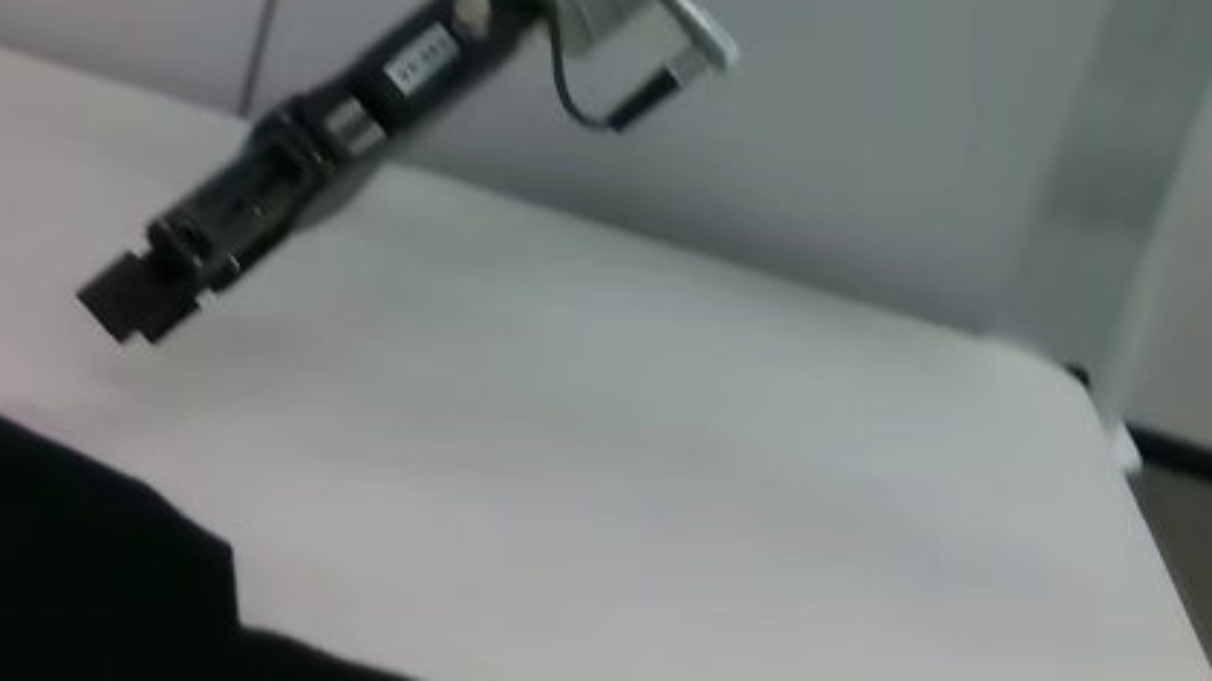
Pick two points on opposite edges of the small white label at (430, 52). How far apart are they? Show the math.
Real size ≈ 2.2 cm
Edges: (396, 83), (450, 35)
Apparent size = √((450 − 396)² + (83 − 35)²) = 72 px
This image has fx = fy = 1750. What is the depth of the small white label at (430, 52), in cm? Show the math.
Depth = focal length × real size ÷ apparent size = 1750 × 2.2 ÷ 72 = 53.5 cm
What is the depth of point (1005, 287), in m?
0.856
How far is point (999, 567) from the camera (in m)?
0.596
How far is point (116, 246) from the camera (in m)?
0.650
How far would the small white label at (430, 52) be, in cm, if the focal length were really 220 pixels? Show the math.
Depth = focal length × real size ÷ apparent size = 220 × 2.2 ÷ 72 = 6.7 cm
